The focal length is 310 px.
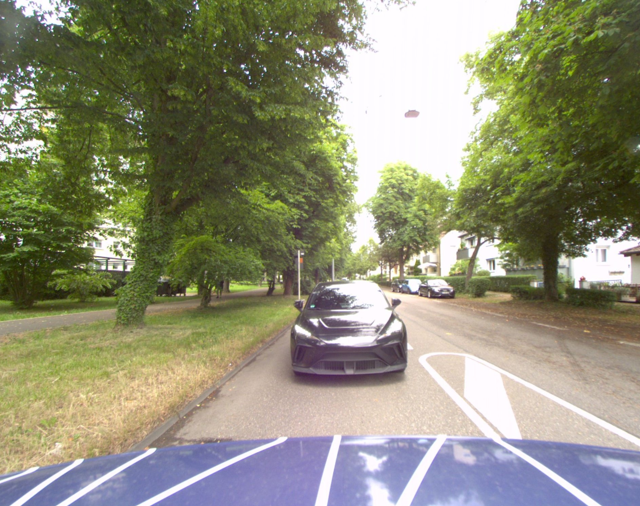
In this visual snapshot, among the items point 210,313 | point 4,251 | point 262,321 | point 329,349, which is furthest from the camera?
point 4,251

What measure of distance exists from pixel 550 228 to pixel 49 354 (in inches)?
610

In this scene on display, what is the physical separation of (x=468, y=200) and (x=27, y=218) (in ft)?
59.7

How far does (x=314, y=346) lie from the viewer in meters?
4.25

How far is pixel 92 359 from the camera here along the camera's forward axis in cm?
546

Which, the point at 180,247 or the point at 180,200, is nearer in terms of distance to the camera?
the point at 180,200

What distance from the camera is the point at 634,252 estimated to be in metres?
16.6

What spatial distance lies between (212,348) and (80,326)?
19.5 ft

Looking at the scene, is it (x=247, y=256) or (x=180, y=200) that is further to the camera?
(x=247, y=256)

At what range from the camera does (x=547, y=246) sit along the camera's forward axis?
1356 centimetres

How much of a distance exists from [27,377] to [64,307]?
546 inches

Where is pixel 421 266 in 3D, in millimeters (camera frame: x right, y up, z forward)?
(16309, -2243, 48482)

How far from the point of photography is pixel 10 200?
41.5 ft

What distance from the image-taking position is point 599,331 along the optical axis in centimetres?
830

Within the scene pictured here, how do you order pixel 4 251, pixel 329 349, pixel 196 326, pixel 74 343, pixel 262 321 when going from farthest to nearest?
pixel 4 251 → pixel 262 321 → pixel 196 326 → pixel 74 343 → pixel 329 349

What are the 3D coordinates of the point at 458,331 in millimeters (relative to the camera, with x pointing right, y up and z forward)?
(4152, -2325, 8792)

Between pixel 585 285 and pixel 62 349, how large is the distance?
74.7 ft

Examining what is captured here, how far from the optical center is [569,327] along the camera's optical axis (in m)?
8.90

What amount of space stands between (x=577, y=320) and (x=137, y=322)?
1377 cm

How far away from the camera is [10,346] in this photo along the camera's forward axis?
7.00 meters

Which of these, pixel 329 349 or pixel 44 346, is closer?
pixel 329 349

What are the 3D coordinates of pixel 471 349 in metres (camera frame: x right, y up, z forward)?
(3.39, -2.15, 6.55)

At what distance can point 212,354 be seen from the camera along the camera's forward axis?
6.03 metres
